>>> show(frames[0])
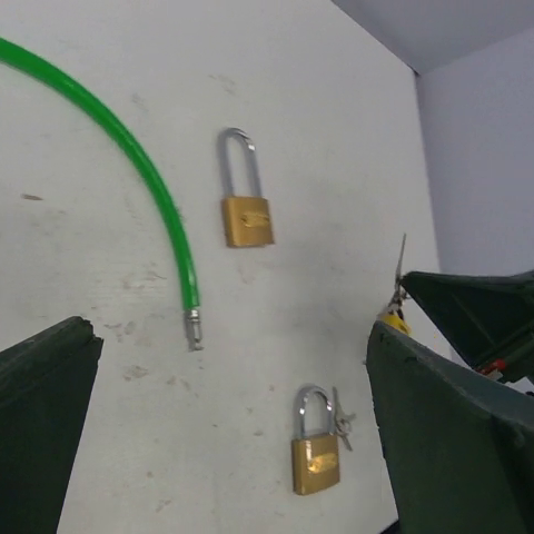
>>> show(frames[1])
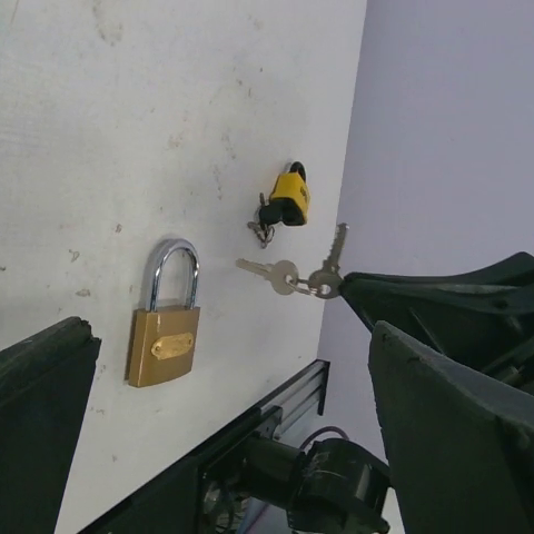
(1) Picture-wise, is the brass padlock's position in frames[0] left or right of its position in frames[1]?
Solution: right
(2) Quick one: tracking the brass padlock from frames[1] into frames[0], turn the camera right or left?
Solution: right
